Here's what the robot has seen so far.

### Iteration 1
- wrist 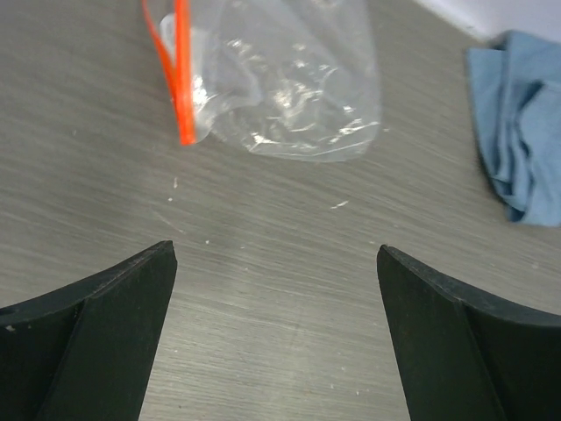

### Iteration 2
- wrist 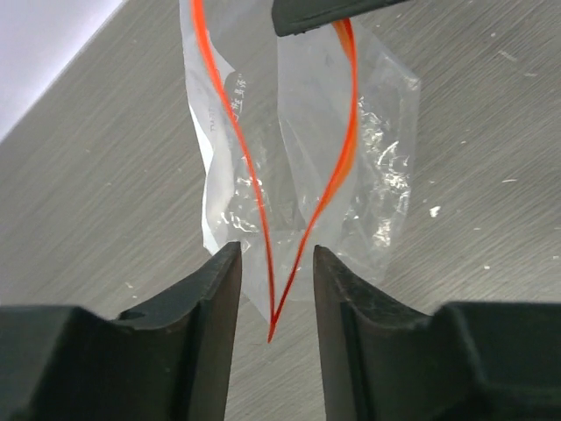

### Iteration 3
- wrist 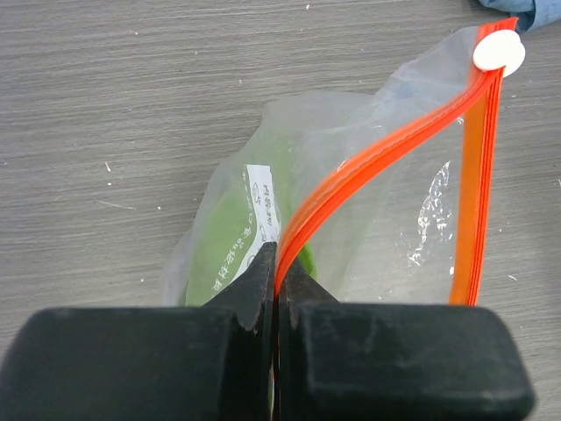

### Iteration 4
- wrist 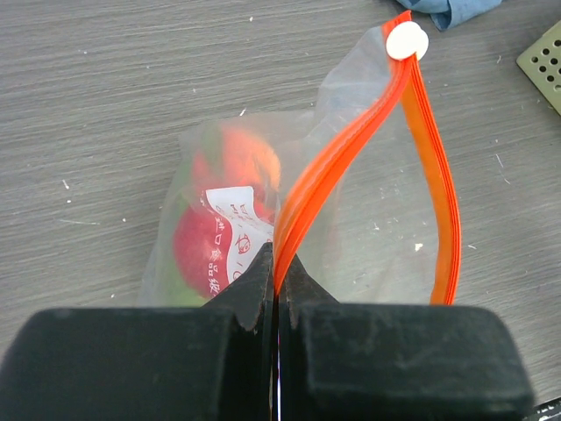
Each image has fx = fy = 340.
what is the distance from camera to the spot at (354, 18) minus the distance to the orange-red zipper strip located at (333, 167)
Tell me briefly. 30.0 centimeters.
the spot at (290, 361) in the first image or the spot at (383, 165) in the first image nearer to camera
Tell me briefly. The spot at (290, 361) in the first image is closer.
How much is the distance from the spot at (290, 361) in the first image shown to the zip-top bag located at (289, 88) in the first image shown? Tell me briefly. Best guess: 30.4 centimeters.
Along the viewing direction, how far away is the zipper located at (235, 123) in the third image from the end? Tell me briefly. 40.3 centimeters.
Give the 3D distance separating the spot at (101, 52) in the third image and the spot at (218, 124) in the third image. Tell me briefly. My estimate is 14.4 centimeters.
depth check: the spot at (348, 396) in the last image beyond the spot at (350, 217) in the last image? Nope.
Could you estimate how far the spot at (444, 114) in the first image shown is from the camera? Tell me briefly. Close to 48.1 centimeters.
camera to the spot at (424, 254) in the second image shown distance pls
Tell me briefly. 30.9 centimeters from the camera.
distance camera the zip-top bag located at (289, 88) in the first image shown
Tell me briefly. Its depth is about 39.9 centimeters.
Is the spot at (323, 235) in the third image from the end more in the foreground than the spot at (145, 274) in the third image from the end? Yep.
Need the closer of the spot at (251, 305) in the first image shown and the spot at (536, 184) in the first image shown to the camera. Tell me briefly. That would be the spot at (251, 305) in the first image shown.
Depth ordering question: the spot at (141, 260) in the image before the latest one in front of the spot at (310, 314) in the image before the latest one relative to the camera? Nope.
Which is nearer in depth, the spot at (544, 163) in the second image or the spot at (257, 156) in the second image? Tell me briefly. Looks like the spot at (544, 163) in the second image.
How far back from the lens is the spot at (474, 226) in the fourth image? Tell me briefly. Roughly 38.6 centimeters from the viewpoint.
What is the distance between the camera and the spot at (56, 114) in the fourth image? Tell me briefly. Maybe 34.4 centimeters.
